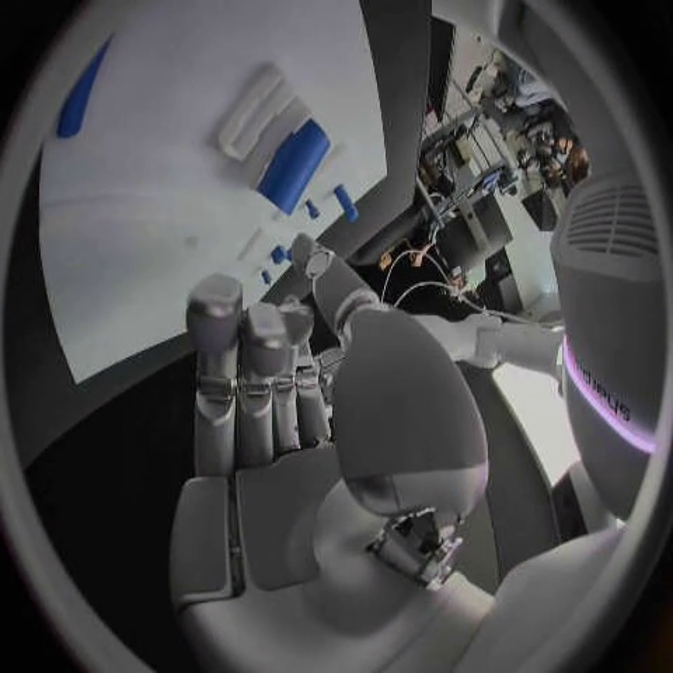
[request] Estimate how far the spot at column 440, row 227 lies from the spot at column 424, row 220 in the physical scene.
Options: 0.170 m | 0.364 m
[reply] 0.364 m
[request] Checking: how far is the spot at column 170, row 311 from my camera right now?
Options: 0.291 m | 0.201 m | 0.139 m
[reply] 0.201 m
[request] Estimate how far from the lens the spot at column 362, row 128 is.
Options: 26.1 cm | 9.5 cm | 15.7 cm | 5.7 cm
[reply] 15.7 cm
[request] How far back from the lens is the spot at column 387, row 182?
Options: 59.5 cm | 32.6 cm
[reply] 32.6 cm
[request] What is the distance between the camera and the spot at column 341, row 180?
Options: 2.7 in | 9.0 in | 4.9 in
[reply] 9.0 in
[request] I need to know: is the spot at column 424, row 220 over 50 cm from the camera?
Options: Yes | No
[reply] Yes
